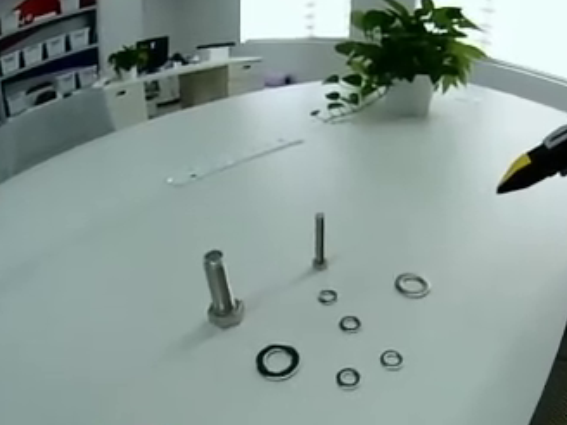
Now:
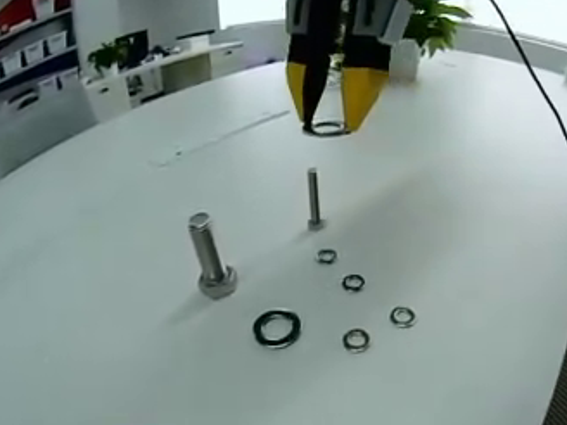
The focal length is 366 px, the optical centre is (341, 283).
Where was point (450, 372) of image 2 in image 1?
[431, 414]
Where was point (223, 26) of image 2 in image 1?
[243, 40]
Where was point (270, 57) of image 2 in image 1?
[287, 76]
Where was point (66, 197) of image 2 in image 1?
[81, 206]
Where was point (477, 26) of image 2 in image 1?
[493, 60]
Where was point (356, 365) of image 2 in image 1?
[348, 401]
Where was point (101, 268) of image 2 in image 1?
[113, 285]
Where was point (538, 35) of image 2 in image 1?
[553, 73]
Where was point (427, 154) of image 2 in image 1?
[431, 198]
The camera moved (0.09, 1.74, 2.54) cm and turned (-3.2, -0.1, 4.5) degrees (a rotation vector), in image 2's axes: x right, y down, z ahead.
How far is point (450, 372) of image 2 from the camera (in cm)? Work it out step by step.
Match in image 1: (431, 414)
Lens distortion: too large to triangulate
Depth by eye ≈ 23.0 cm
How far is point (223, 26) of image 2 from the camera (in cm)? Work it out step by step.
Match in image 1: (243, 40)
Lens distortion: too large to triangulate
Depth by eye ≈ 306.3 cm
